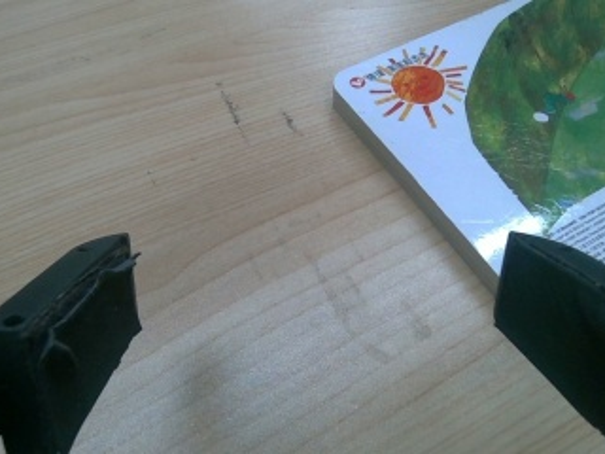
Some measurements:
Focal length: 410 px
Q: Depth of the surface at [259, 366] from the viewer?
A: 12.9 cm
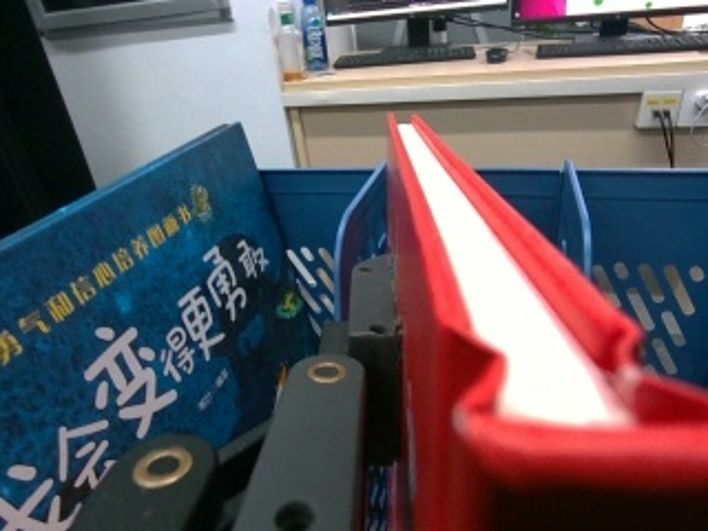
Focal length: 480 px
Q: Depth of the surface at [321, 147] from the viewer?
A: 142.5 cm
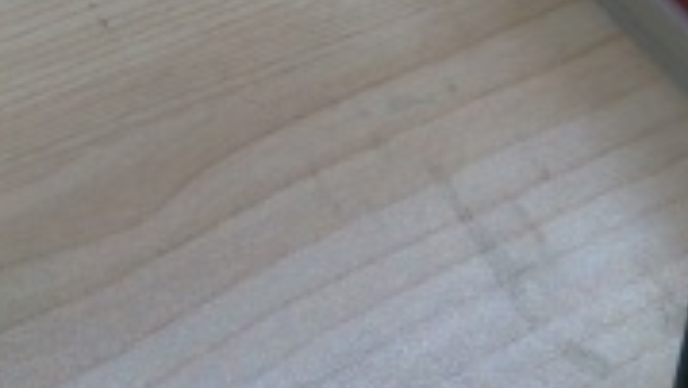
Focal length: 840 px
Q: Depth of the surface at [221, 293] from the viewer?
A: 13.6 cm
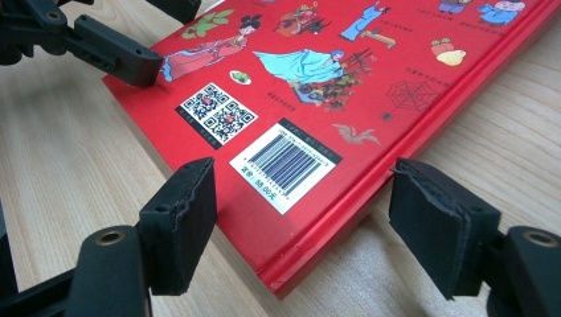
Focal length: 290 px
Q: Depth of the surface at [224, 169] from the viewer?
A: 10.4 cm
